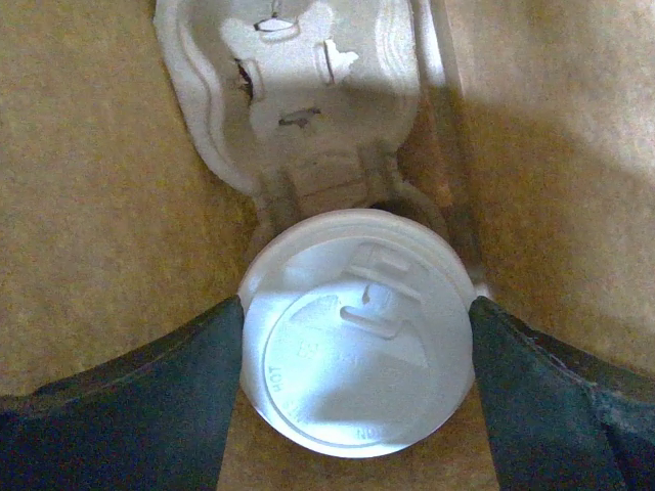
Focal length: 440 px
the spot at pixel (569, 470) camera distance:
7 centimeters
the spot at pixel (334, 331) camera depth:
14 centimeters
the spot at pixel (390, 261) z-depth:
14 centimeters
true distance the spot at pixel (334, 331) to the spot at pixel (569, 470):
8 centimeters
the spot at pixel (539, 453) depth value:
9 centimeters
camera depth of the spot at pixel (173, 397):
9 centimeters
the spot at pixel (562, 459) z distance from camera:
8 centimeters
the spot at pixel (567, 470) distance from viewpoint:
7 centimeters
